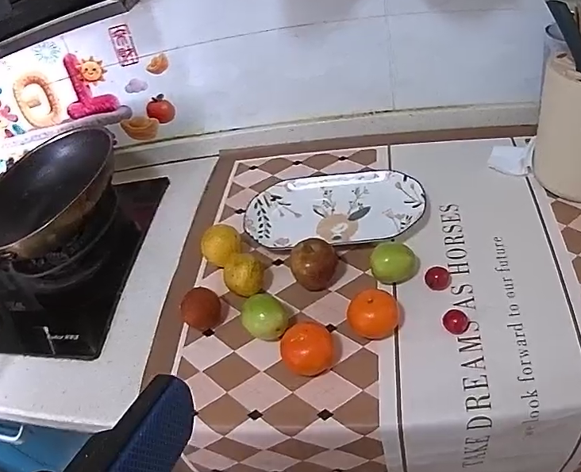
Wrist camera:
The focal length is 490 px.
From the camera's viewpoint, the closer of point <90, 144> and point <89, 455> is point <89, 455>.
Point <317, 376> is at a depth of 58 centimetres.
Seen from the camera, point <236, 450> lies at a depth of 57 centimetres.
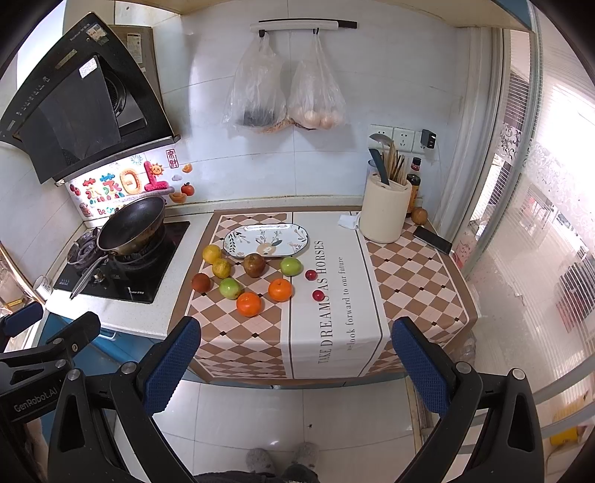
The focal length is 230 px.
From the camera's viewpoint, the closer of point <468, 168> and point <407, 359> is point <407, 359>.
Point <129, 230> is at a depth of 75 centimetres.
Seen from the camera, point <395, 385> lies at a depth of 107 centimetres.
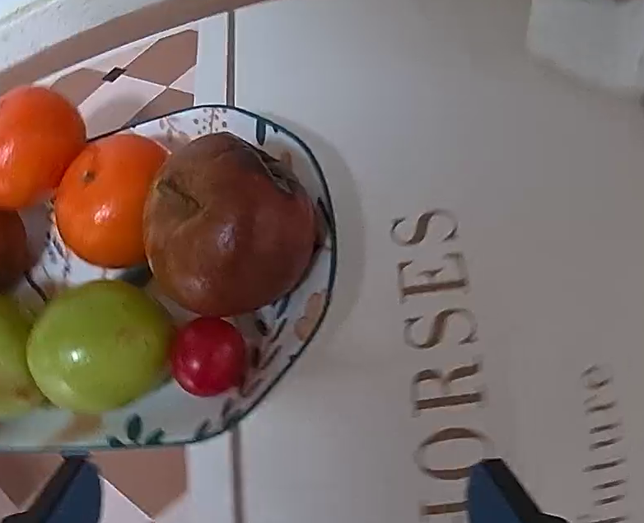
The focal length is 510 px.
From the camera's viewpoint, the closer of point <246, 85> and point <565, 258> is point <565, 258>.
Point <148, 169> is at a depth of 20 centimetres.
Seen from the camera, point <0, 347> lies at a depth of 18 centimetres.
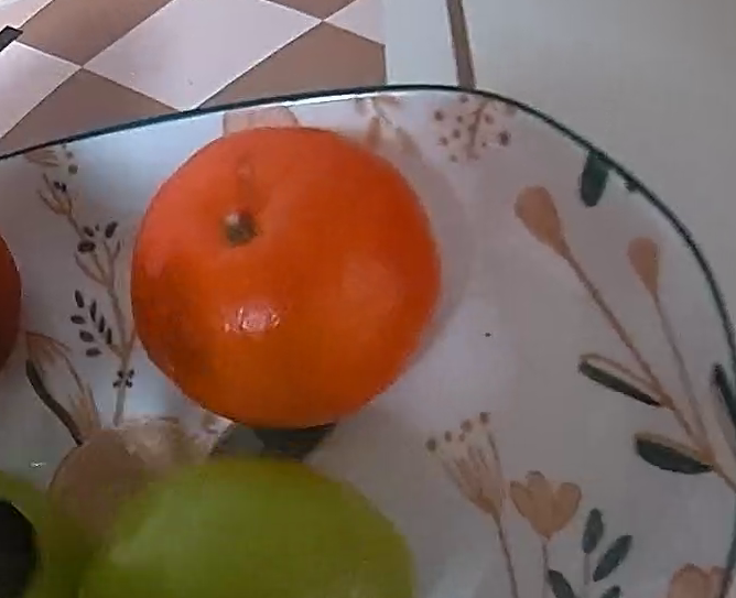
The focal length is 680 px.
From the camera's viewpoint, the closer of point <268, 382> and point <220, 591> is point <220, 591>.
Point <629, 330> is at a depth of 14 centimetres.
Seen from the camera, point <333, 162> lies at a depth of 13 centimetres.
